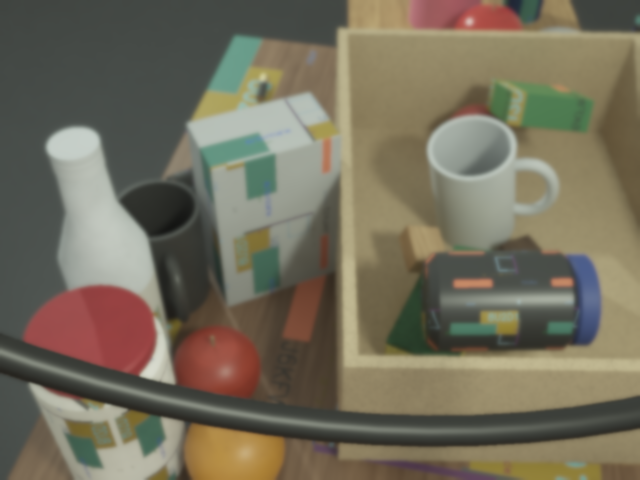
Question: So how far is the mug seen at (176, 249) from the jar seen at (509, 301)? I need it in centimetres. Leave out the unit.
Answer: 25.7

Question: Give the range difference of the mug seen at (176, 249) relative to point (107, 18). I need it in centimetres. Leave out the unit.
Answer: -163.0

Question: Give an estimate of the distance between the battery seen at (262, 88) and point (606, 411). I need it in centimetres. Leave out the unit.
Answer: 68.4

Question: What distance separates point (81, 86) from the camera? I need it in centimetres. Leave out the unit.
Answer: 197.8

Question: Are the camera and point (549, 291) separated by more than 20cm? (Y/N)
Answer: Y.

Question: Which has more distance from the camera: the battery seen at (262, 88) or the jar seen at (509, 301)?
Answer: battery

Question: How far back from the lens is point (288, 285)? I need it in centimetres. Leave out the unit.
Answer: 67.0

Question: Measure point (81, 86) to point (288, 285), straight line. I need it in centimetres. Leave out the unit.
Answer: 150.7

